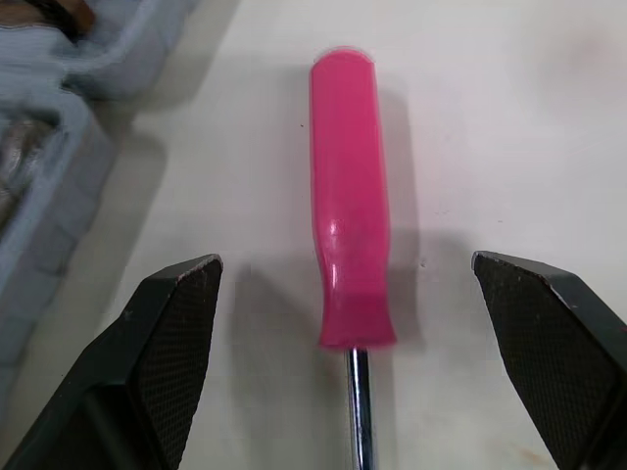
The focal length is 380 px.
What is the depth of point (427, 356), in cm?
10.2
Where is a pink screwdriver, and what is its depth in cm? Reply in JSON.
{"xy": [348, 246], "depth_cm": 9.5}
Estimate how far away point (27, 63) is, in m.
0.117
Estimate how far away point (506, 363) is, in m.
0.085
